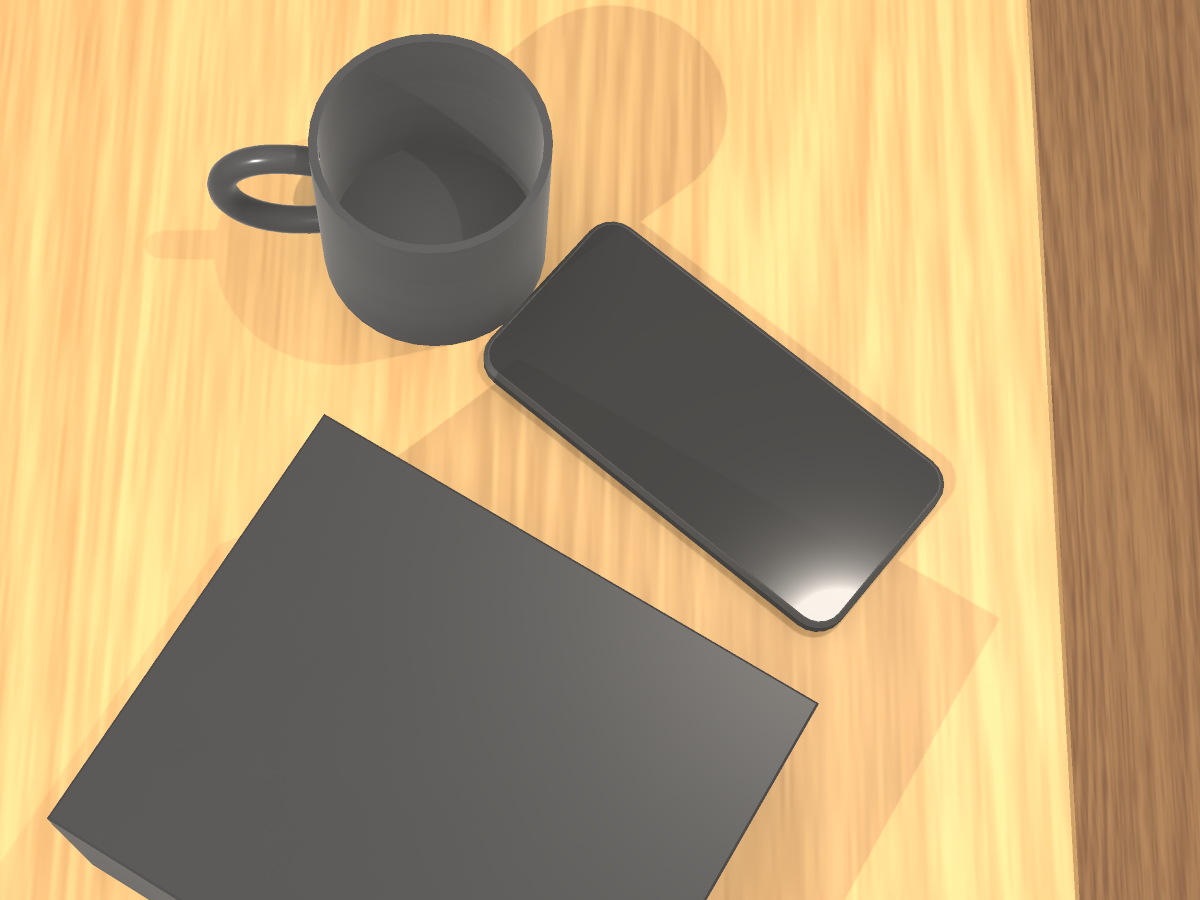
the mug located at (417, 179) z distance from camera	83.1 cm
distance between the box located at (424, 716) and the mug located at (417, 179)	23.3 cm
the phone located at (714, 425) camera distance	80.0 cm
